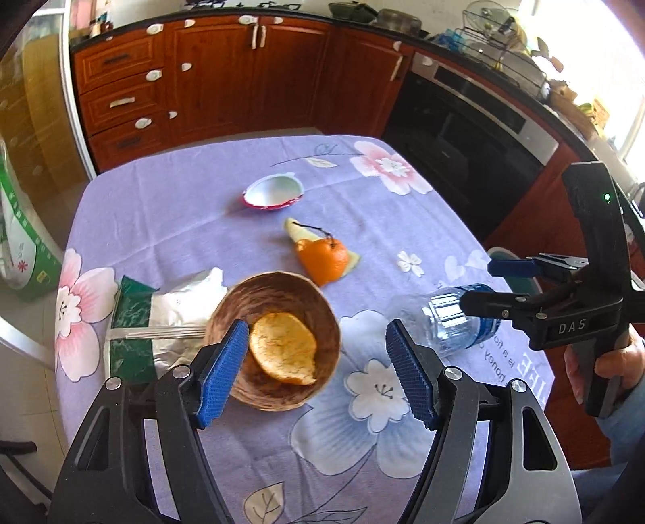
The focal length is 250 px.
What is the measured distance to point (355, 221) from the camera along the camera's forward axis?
0.306m

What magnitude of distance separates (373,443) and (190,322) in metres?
0.180

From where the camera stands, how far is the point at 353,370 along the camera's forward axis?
19.6 cm

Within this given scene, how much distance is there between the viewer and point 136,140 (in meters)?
0.831

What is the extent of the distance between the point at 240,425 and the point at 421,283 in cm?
23.7

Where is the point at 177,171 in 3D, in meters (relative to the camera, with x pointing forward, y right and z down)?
(0.303, -0.199, -0.131)

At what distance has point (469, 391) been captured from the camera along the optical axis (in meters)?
0.060

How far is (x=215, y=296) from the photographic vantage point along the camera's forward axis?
0.646ft

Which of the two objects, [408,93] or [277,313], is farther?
[408,93]

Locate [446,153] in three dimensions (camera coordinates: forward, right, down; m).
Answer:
(0.708, 0.451, -0.370)

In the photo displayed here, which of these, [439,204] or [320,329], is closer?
[320,329]

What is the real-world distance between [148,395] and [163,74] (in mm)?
1178

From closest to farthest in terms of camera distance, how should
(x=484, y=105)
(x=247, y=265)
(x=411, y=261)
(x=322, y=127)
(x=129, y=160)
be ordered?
(x=247, y=265), (x=411, y=261), (x=484, y=105), (x=129, y=160), (x=322, y=127)

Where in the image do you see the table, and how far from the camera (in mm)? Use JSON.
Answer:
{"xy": [182, 226], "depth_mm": 250}

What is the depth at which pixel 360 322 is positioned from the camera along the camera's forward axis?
225 mm

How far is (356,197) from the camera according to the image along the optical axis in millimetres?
336

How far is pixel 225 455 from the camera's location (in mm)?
136

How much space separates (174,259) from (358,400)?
220 millimetres
